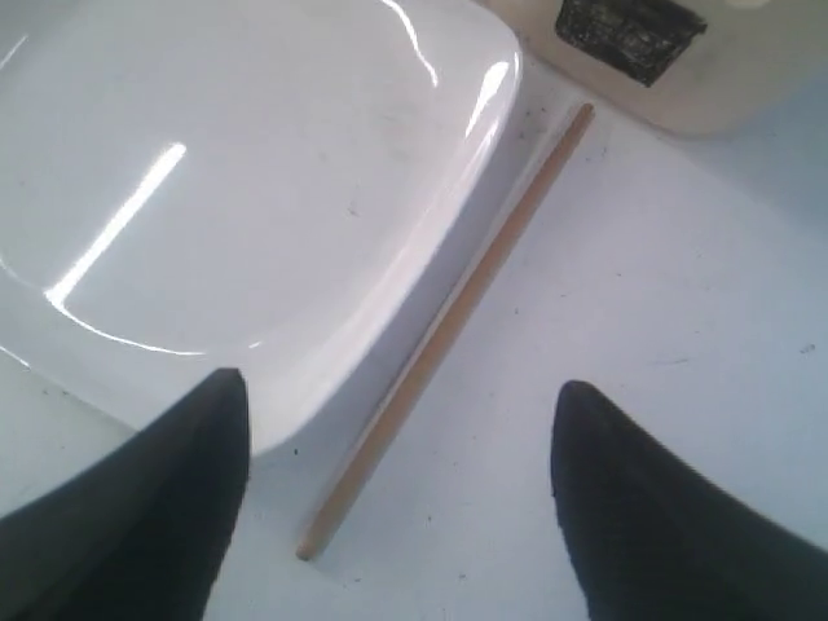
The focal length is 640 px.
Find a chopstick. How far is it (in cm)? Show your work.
Location: (445, 329)
Edges: (302, 558), (585, 105)
Span in pixels = sqrt((585 - 302)^2 + (558 - 105)^2) = 534 px
Physical span: about 23.6 cm
Depth = focal length * physical span / span in pixels = 640 * 23.6 / 534 = 28.3 cm
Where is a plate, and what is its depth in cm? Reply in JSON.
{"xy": [233, 194], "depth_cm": 28.4}
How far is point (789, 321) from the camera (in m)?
0.276
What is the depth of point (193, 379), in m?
0.254
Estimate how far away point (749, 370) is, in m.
0.268
